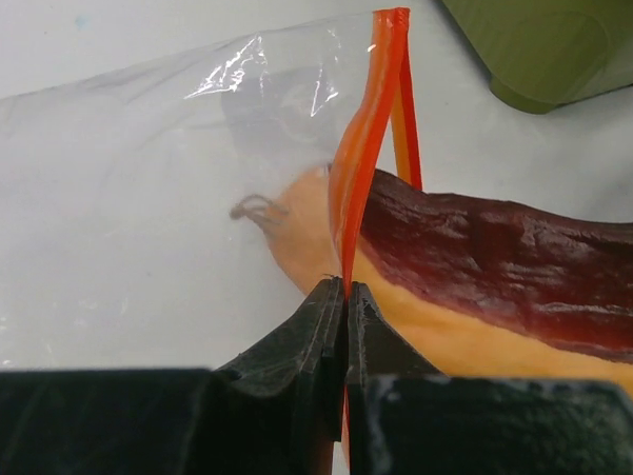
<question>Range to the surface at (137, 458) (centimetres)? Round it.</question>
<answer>3</answer>
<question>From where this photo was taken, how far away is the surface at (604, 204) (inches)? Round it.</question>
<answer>16</answer>
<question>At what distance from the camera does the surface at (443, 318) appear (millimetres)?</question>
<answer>184</answer>
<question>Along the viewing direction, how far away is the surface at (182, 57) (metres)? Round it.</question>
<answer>0.44</answer>
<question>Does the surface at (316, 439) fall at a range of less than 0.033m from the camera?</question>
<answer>no</answer>
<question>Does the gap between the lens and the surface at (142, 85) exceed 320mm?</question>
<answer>yes</answer>
